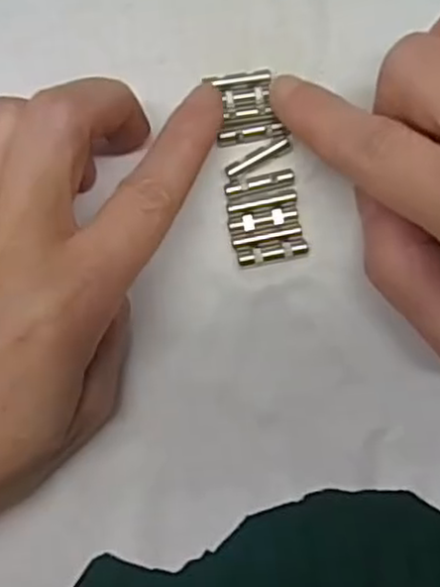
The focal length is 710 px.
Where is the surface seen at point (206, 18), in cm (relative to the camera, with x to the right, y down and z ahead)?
(-0.4, -8.4, 20.9)

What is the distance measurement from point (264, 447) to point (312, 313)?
0.04m

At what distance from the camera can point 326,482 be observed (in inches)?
8.27

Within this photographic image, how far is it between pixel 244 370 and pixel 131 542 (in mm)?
59

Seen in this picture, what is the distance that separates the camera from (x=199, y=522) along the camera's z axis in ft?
0.69

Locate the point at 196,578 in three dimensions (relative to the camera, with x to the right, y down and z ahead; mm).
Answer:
(-8, 80, 211)

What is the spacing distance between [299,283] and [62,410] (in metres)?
0.08

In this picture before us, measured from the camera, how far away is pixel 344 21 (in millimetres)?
208

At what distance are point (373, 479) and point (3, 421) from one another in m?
0.10

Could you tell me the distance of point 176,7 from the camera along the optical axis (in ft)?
0.69

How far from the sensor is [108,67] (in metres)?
0.21

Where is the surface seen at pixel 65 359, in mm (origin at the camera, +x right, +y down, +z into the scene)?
(-38, 16, 172)

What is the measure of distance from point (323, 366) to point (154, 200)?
0.232 ft

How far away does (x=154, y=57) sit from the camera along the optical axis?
0.684ft

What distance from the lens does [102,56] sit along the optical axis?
0.682 feet

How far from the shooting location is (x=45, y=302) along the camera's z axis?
0.17 meters

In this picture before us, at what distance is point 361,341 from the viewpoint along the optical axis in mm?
211

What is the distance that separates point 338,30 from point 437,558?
0.15m
